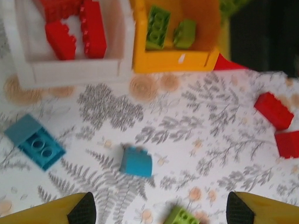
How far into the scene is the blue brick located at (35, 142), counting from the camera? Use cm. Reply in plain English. Roughly 23.5 centimeters from the viewpoint.
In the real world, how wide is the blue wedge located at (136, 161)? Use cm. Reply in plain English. Probably around 3.8 centimeters.
